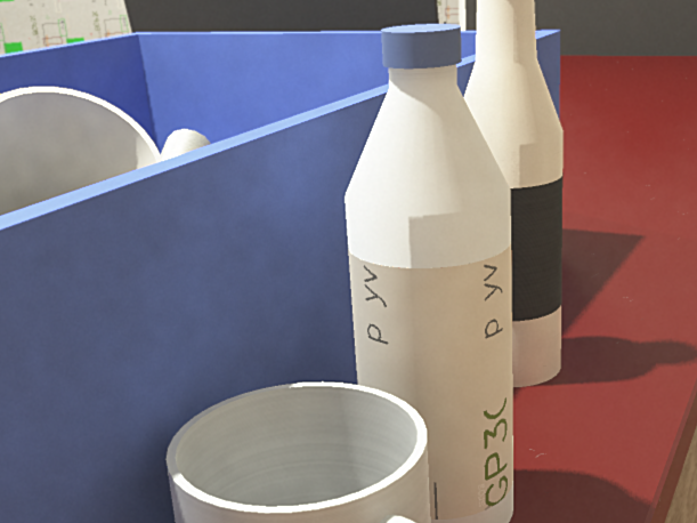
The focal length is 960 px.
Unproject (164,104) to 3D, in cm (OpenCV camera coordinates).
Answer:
(-16.7, -14.3, 88.9)

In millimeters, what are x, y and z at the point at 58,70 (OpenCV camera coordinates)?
(-237, -156, 802)

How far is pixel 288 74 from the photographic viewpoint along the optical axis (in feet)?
2.671

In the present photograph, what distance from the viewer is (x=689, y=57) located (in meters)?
1.755

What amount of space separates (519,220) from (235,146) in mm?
191

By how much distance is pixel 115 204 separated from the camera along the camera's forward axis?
0.316m

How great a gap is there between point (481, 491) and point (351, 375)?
0.102m

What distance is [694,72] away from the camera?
158.4 cm

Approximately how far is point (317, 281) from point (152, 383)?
0.371 feet

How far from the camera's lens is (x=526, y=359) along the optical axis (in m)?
0.531

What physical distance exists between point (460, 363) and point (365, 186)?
0.078 meters

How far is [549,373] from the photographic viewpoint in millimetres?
541

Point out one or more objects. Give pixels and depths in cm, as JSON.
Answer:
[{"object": "bottle", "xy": [521, 154], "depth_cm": 49.4}]

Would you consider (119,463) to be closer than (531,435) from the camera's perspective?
Yes

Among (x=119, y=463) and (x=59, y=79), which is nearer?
(x=119, y=463)

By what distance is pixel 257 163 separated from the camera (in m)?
0.384

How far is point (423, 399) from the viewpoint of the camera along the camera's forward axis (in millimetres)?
376
